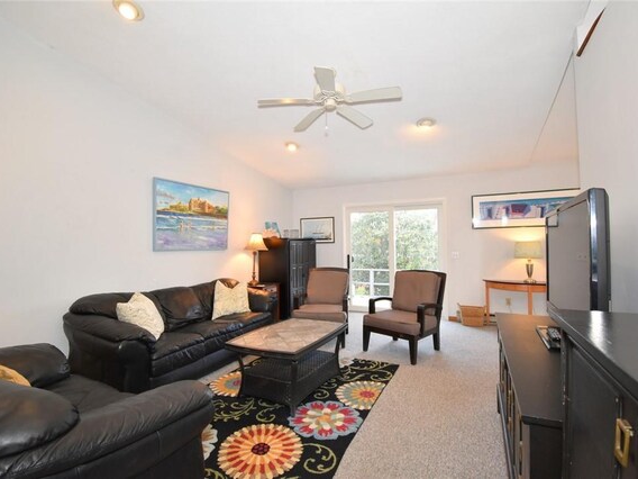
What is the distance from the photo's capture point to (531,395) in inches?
48.8

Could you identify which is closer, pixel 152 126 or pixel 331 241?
pixel 152 126

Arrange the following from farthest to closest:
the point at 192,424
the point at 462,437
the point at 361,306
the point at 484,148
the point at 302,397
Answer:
the point at 361,306
the point at 484,148
the point at 302,397
the point at 462,437
the point at 192,424

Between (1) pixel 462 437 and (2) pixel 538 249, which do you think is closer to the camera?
(1) pixel 462 437

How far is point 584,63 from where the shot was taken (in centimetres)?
216

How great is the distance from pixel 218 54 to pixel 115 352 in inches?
102

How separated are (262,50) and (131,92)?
172cm

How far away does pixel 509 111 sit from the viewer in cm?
329

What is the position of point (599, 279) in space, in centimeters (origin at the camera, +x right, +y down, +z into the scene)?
(96, 14, 107)

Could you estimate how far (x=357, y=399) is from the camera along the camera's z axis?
8.36ft

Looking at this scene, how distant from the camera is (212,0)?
2.17 m

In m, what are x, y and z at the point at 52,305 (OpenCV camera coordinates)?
(-2.36, 0.58, 2.71)

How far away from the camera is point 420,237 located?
5530mm

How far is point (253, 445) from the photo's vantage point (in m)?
1.97

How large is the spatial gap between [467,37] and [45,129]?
3.57m

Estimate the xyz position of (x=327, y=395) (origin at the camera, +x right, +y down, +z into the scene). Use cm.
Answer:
(7, 133, 263)

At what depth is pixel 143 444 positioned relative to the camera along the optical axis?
1.12 m

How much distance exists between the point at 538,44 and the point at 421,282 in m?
2.57

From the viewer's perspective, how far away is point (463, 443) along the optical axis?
6.48 ft

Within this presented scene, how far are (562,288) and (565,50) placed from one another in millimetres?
2001

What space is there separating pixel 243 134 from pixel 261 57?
1510 mm

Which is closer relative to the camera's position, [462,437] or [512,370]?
[512,370]

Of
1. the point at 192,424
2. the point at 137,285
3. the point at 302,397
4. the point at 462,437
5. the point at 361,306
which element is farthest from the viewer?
the point at 361,306
